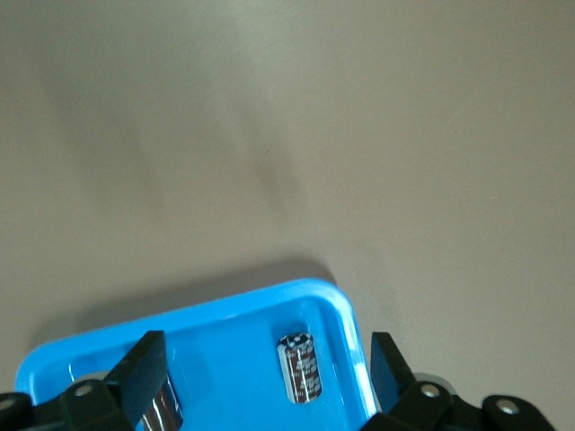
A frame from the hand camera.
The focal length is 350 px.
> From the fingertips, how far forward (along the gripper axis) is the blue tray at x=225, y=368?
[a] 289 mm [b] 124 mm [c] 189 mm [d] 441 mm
[b] 124 mm
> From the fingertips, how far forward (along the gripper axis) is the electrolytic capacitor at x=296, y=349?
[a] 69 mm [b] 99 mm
[b] 99 mm
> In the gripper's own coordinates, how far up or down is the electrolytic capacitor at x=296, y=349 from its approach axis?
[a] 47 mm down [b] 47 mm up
[a] 47 mm down
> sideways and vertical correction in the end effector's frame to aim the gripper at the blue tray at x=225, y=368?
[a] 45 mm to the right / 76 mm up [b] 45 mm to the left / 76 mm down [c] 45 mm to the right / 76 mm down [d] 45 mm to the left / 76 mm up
[b] 45 mm to the left / 76 mm down
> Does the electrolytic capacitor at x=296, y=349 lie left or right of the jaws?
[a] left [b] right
[b] right
